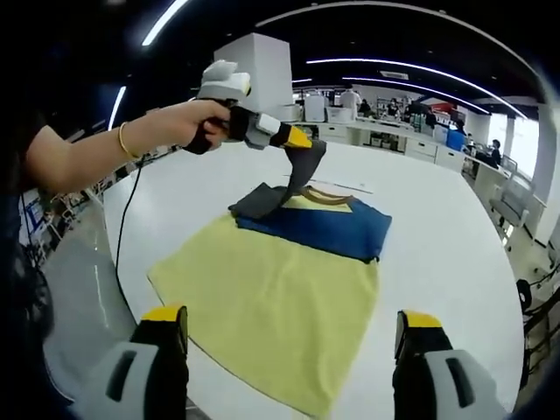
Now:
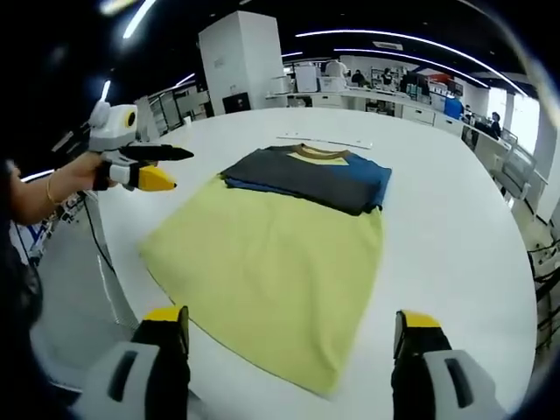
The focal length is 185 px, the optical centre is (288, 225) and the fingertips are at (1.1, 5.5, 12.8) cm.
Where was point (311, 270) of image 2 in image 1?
[313, 315]
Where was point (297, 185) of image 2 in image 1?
[304, 232]
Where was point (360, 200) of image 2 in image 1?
[361, 251]
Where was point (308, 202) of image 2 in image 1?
[313, 249]
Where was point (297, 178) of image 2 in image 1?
[304, 225]
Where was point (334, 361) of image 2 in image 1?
[330, 391]
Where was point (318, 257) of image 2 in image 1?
[319, 304]
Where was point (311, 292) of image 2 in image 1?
[311, 333]
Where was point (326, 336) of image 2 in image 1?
[323, 369]
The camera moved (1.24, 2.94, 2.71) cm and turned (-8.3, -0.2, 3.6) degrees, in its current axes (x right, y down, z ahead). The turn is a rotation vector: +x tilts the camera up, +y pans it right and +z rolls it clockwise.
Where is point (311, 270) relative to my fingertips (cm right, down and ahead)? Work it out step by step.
Same point in image 1: (313, 315)
Lens distortion: too large to triangulate
Depth ≈ 19.4 cm
Right of the camera ≈ 2.5 cm
Down from the camera ≈ 4.9 cm
Offset = (right, down, depth) − fingertips = (2.5, 4.9, 19.4) − (1.1, 5.5, 12.8) = (1.4, -0.6, 6.6) cm
Would the fingertips close on that exact spot? no
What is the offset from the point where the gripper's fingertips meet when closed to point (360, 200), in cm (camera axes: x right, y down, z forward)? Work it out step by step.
Same point in image 1: (361, 251)
Lens distortion: too large to triangulate
Depth ≈ 25.8 cm
Right of the camera ≈ 10.7 cm
Down from the camera ≈ -3.6 cm
Offset = (right, down, depth) − fingertips = (10.7, -3.6, 25.8) − (1.1, 5.5, 12.8) = (9.6, -9.1, 13.0) cm
Would the fingertips close on that exact spot? no
